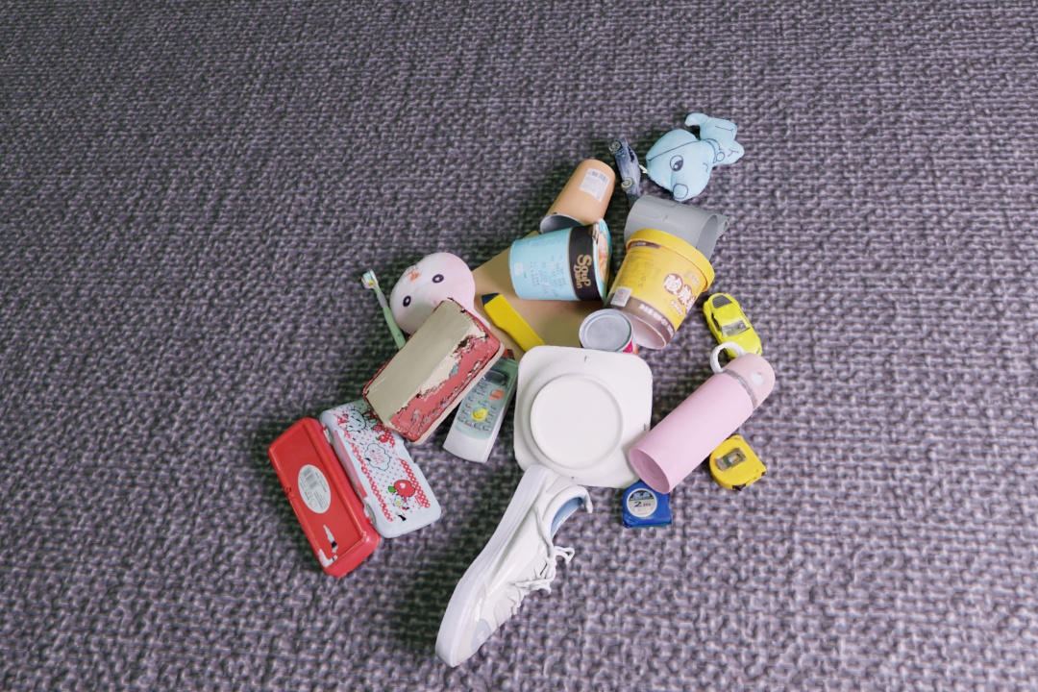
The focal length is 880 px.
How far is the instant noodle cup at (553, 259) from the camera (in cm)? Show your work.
Edge pixels: (508, 259), (610, 259)
True size across the line of sight ≈ 13.2 cm
Size in the image = 610 - 508 = 102 px
Distance = focal length * true size / size in the image = 880 * 13.2 / 102 = 113.9 cm
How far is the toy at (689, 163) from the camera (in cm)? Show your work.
Edge pixels: (658, 185), (731, 121)
True size across the line of sight ≈ 13.8 cm
Size in the image = sqrt((731 - 658)^2 + (185 - 121)^2) = 97 px
Distance = focal length * true size / size in the image = 880 * 13.8 / 97 = 125.2 cm
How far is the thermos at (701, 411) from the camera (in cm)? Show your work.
Edge pixels: (757, 354), (646, 484)
True size across the line of sight ≈ 19.7 cm
Size in the image = sqrt((757 - 646)^2 + (484 - 354)^2) = 171 px
Distance = focal length * true size / size in the image = 880 * 19.7 / 171 = 101.4 cm
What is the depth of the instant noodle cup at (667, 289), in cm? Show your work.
Edge pixels: (702, 254), (636, 344)
True size across the line of sight ≈ 14.0 cm
Size in the image = sqrt((702 - 636)^2 + (344 - 254)^2) = 112 px
Distance = focal length * true size / size in the image = 880 * 14.0 / 112 = 110.0 cm
